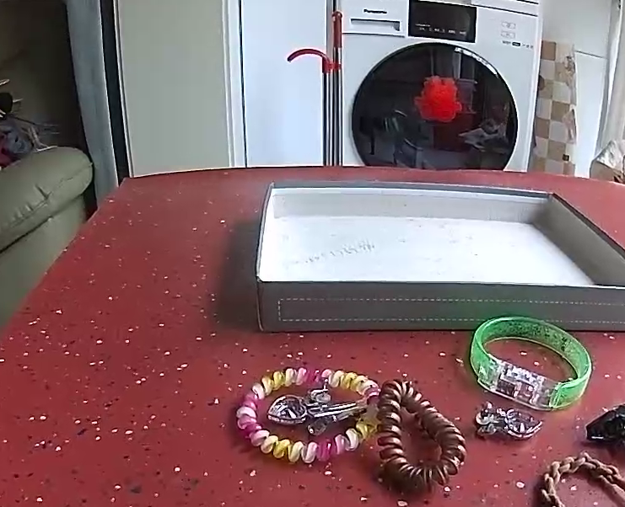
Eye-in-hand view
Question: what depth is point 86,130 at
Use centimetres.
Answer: 123.2 centimetres

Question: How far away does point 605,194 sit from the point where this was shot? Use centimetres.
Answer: 65.2 centimetres

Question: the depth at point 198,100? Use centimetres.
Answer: 118.1 centimetres

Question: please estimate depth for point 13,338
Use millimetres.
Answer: 324 millimetres

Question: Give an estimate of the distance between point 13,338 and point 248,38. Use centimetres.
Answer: 128.7 centimetres

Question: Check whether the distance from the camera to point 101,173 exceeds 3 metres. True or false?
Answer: false

